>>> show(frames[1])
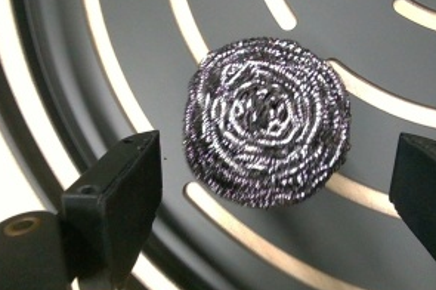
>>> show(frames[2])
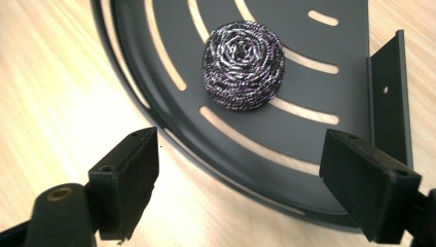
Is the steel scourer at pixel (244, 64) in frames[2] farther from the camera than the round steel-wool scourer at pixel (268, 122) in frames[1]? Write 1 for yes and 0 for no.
1
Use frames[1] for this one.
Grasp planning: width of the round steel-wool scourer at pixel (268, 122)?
54mm
